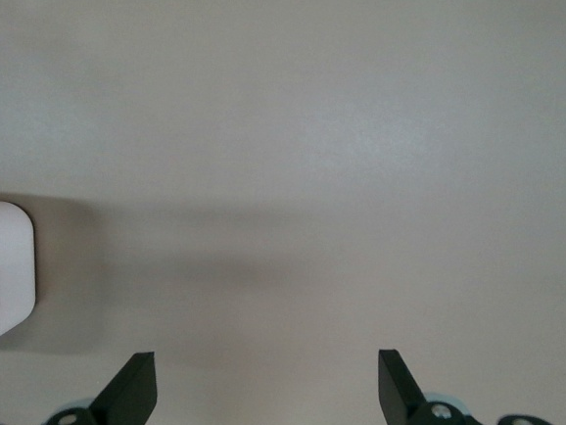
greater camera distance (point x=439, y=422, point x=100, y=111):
Point x=100, y=111
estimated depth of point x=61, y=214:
59.7 cm
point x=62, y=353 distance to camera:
62.4 cm
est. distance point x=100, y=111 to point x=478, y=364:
70.1 cm
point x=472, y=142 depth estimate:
54.3 cm
